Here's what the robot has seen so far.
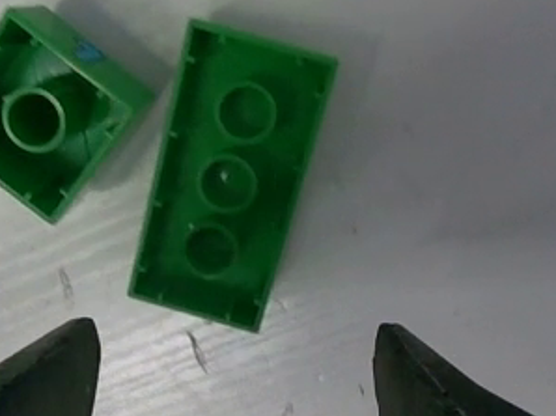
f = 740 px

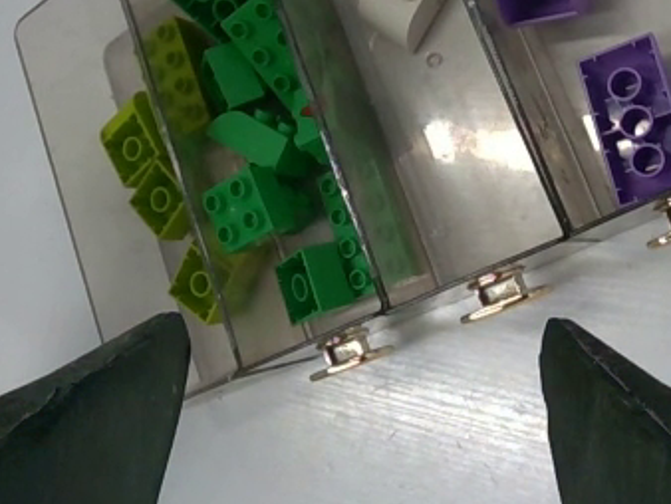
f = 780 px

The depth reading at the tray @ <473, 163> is 35.9 cm.
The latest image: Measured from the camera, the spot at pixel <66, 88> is 44.8 cm away.
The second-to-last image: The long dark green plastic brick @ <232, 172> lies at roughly 16.1 cm from the camera.
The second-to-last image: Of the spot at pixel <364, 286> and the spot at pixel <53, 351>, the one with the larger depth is the spot at pixel <364, 286>.
